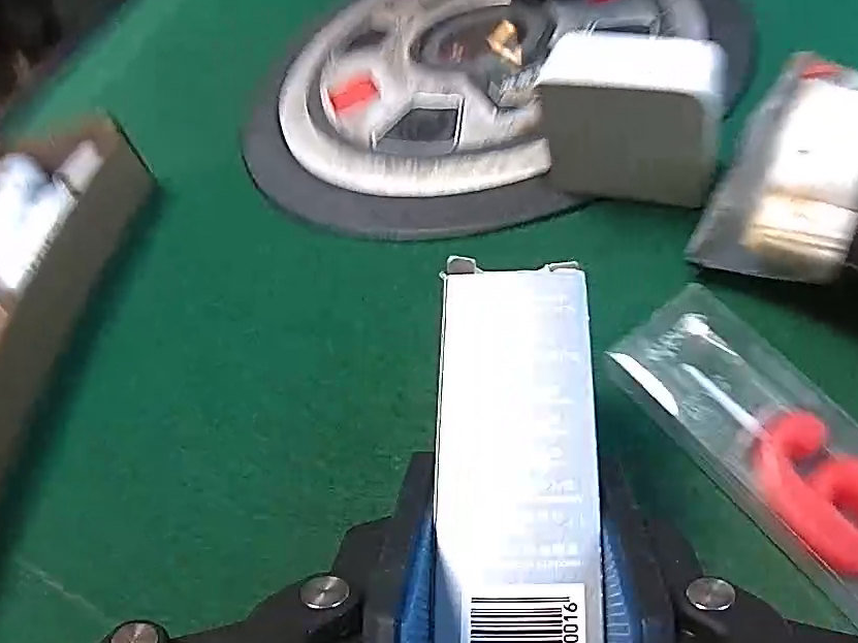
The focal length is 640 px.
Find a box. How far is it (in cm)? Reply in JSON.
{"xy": [519, 547], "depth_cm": 9.1}
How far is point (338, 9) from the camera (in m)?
0.33
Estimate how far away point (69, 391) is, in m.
0.20
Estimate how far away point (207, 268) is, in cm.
22.4
